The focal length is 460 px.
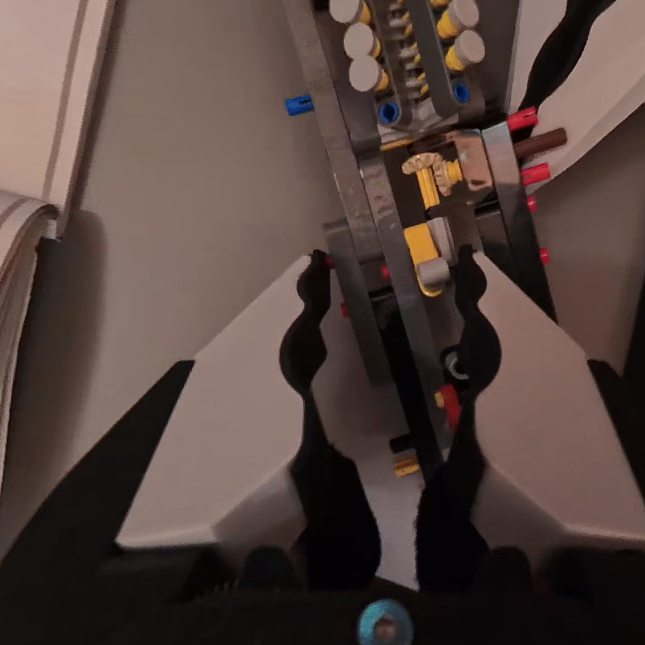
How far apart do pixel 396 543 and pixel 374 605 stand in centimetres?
13.5

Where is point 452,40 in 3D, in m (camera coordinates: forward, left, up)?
(0.118, -0.037, 0.077)

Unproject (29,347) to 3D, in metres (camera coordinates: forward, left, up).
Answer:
(0.171, 0.094, -0.008)

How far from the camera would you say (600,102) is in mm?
114

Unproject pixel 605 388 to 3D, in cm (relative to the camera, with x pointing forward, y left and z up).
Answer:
(8.0, -5.4, -1.3)

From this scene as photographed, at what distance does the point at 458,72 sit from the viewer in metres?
0.121

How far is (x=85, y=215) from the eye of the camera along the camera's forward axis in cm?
17.0

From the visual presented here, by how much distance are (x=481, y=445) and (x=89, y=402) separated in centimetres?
14.3

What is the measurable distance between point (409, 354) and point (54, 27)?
15.8 centimetres

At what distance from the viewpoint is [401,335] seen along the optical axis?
145 millimetres

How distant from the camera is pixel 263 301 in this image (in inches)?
4.64

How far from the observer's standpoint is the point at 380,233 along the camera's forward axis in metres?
0.139

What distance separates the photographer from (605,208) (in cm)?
17.2

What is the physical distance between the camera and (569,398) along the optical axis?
7.9cm

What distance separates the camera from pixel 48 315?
0.171m
